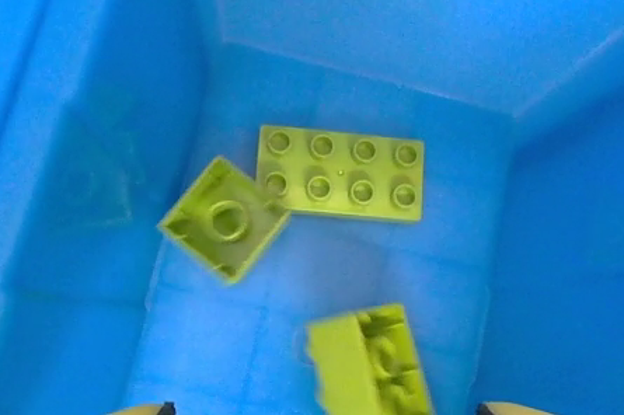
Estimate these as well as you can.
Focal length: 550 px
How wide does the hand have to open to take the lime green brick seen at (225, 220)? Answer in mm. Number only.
33
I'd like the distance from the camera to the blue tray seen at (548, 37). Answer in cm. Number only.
17.2
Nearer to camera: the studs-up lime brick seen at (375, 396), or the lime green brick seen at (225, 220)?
studs-up lime brick
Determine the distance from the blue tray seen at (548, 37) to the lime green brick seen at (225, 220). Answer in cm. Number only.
12.1
